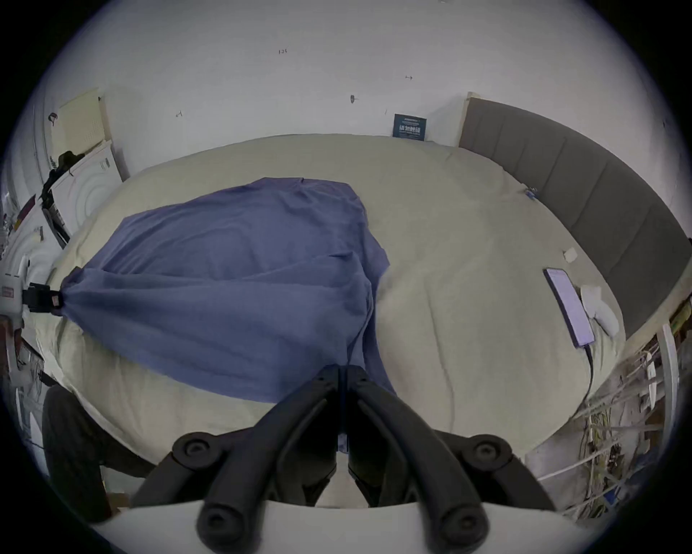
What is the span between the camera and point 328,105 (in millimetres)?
778

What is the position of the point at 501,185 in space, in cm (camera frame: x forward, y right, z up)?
(44.0, 44.7, 26.3)

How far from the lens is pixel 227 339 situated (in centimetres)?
17.0

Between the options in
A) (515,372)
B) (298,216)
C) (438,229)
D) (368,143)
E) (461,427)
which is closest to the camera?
(461,427)

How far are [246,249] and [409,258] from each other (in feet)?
0.70

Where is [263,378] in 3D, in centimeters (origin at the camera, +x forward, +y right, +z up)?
(15.3, -7.1, -8.6)

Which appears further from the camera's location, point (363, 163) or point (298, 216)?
point (363, 163)

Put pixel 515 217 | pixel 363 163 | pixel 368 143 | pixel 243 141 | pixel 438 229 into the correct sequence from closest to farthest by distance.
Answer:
1. pixel 438 229
2. pixel 515 217
3. pixel 363 163
4. pixel 368 143
5. pixel 243 141

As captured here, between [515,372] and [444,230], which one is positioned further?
[444,230]

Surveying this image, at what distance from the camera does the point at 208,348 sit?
0.533 feet

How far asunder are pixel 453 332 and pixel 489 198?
387 millimetres

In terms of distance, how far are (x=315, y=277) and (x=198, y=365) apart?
5.96 inches

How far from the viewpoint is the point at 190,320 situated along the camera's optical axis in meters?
0.17

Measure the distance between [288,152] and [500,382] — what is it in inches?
29.80

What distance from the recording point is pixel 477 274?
248 millimetres

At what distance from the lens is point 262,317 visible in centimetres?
18.2

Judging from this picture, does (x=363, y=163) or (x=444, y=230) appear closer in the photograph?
(x=444, y=230)

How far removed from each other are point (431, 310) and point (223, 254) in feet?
0.87

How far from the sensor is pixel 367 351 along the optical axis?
17.1 cm

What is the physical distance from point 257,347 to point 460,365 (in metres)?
0.20

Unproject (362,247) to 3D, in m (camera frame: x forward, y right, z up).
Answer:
(0.245, 0.019, 0.036)

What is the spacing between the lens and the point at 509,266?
26.0cm

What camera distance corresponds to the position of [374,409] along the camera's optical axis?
6.6cm
